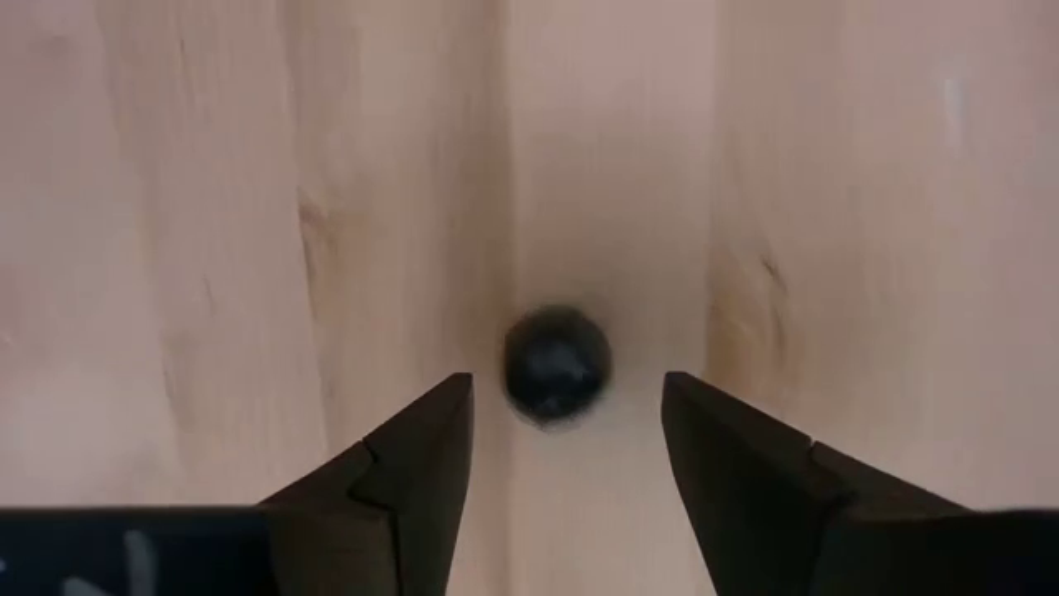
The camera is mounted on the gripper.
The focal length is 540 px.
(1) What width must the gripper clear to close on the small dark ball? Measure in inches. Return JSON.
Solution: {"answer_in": 0.9}
